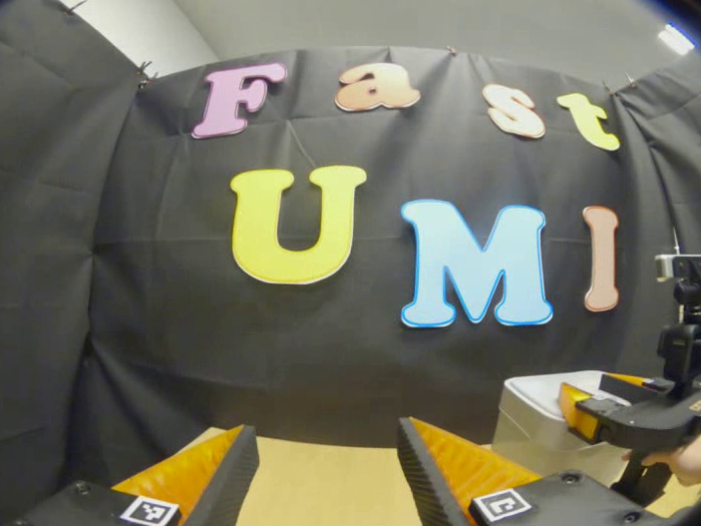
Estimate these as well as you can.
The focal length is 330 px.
<question>Does the spot at pixel [298, 244] fall at a range of less than 80in from the camera?</question>
<answer>yes</answer>
<question>Does the spot at pixel [143, 296] fall at a range of less than 50in from the camera?</question>
<answer>yes</answer>
<question>Does the spot at pixel [351, 303] fall at a range of less than 49in from the camera?</question>
<answer>yes</answer>
<question>Does the spot at pixel [505, 342] fall at a range of less than 40in from the camera?</question>
<answer>yes</answer>
<question>Does the spot at pixel [360, 204] fall at a range of less than 50in from the camera?</question>
<answer>yes</answer>
<question>Does the spot at pixel [241, 187] fall at a range of less than 20in from the camera?</question>
<answer>no</answer>
<question>Can you tell how far the spot at pixel [102, 118] is from the camera, in inches? Tell me briefly.</question>
<answer>30.5in.</answer>
<question>Find the real distance, not the image one, between the spot at pixel [241, 187] and the spot at pixel [351, 303]. (Unit: inches) Tell me briefly.</question>
<answer>Somewhere around 18.6in.</answer>
